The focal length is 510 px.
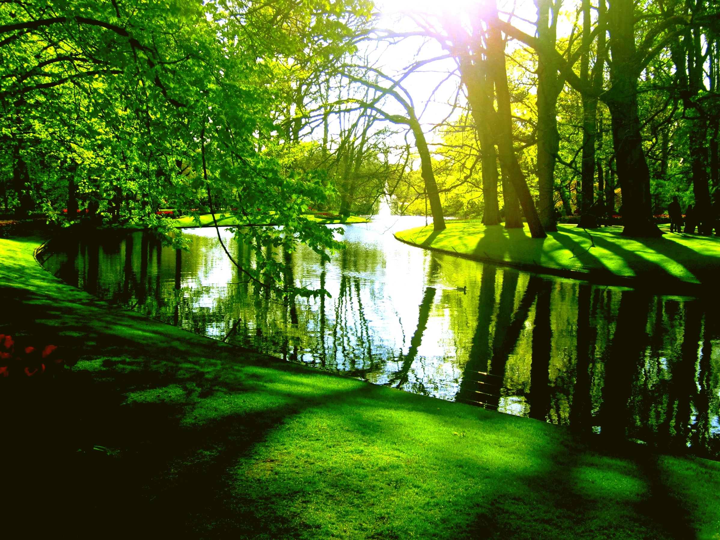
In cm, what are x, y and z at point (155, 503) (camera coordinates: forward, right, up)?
(347, -136, -156)

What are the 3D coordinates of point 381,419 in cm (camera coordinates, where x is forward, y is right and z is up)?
(520, 22, -153)

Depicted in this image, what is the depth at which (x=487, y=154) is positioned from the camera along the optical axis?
52.9 ft

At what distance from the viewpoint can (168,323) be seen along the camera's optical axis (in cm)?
1049

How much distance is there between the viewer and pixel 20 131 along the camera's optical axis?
18.4m

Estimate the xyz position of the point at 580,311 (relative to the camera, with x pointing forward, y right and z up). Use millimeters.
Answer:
(11967, 5299, -1006)

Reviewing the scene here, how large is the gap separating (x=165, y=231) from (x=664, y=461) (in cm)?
1061

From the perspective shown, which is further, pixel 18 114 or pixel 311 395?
pixel 18 114

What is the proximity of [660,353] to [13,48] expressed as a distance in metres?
15.3

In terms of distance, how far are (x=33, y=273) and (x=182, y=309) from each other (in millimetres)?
6424

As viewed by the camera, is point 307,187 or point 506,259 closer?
point 307,187

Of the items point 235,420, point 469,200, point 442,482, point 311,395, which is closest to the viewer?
point 442,482

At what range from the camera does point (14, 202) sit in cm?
2306

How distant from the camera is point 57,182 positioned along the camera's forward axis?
22968 mm

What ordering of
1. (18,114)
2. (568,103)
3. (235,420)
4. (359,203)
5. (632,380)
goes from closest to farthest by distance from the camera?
(235,420) → (632,380) → (18,114) → (359,203) → (568,103)

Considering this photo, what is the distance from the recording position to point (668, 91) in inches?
457

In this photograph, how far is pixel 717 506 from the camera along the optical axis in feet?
12.1

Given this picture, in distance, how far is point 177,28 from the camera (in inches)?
333

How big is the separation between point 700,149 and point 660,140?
15101 mm

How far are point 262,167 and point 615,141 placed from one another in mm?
16409

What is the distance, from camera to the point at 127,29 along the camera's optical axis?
6628 millimetres

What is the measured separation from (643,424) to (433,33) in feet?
64.6

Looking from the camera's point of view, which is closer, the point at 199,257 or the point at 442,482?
the point at 442,482
